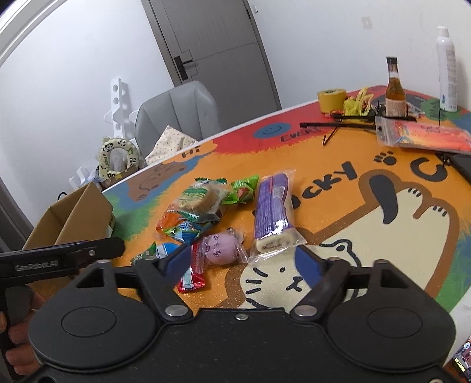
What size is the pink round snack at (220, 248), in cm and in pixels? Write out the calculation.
Actual size ≈ 3.9 cm
Edge pixels: (204, 247), (238, 251)
Apparent size = √((238 - 204)² + (251 - 247)²) = 34 px
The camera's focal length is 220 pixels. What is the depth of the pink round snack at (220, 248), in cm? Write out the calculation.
Depth = focal length · actual size / apparent size = 220 · 3.9 / 34 = 25.2 cm
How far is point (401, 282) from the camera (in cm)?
6.5
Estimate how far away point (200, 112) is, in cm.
107.1
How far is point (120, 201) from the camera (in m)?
0.491
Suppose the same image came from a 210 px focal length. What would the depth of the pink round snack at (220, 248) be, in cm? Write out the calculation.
Depth = focal length · actual size / apparent size = 210 · 3.9 / 34 = 24.1 cm
